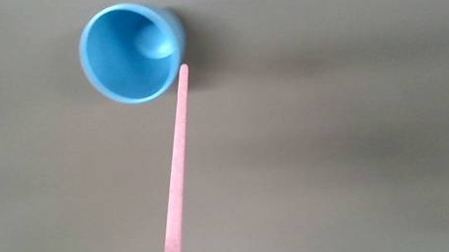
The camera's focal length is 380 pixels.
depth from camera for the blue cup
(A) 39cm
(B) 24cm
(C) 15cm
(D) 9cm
(A) 39cm
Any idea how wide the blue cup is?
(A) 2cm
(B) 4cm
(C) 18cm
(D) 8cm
(D) 8cm
